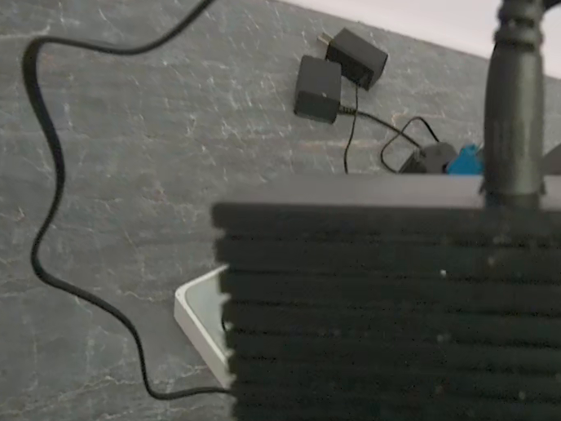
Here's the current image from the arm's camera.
depth reading for the spot at pixel (205,382): 33.8 cm
the spot at pixel (44,318) observed depth: 35.1 cm
the spot at pixel (355,19) distance from viewpoint: 62.5 cm
